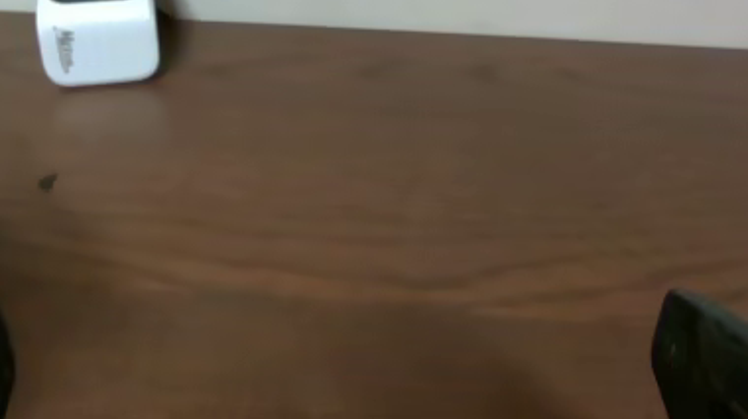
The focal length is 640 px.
the scanner left-right offset relative to the gripper: Left: 6 inches
the scanner forward separation from the jaw tips along the gripper's pointing direction: 15 inches
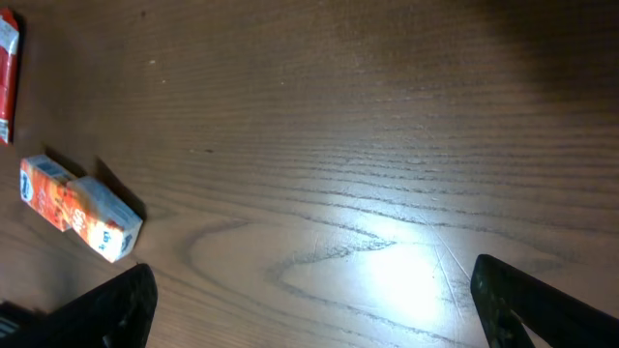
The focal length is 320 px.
the carton seen at (82, 207) left-right offset relative to the gripper: Left: 8 inches
the carton seen at (82, 207) forward separation from the jaw tips along the gripper's pointing direction: 7 inches
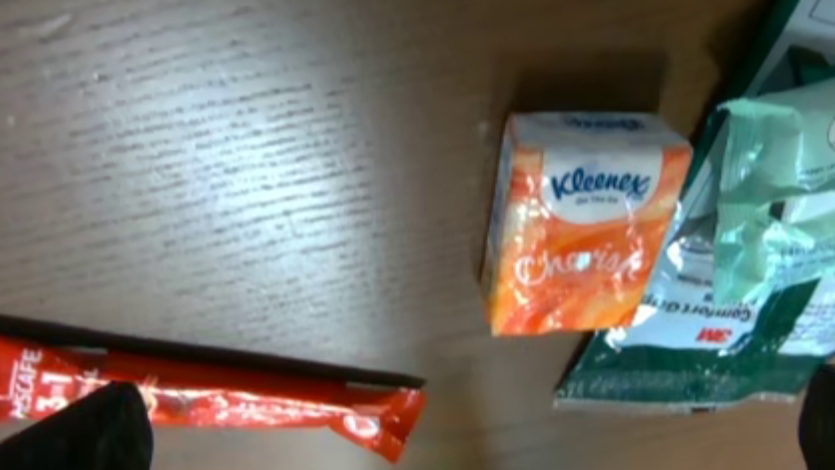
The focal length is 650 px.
the green pouch left-right offset relative to the gripper: Right: 4 inches
the green pouch forward separation from the jaw tips along the gripper's pointing direction: 4 inches
